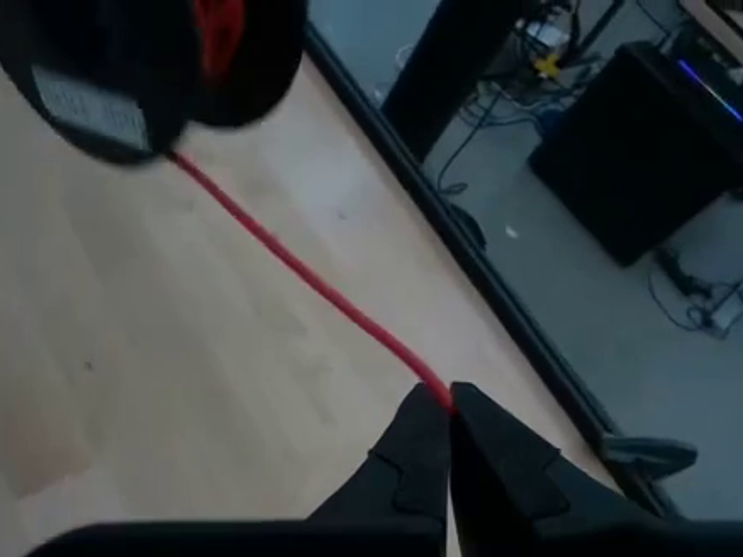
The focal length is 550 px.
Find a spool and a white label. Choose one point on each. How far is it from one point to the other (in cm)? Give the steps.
Spool: at (128, 68), depth ≈ 12.1 cm
White label: at (85, 107), depth ≈ 13.1 cm
Offset across the image ≈ 1.6 cm
Depth offset = 13.1 - 12.1 = 1.0 cm
Total distance = √(offset across the image² + depth offset²) = √(1.6² + 1.0²) = 1.9 cm
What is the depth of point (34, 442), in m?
0.30
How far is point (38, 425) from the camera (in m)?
0.30
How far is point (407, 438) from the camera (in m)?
0.08
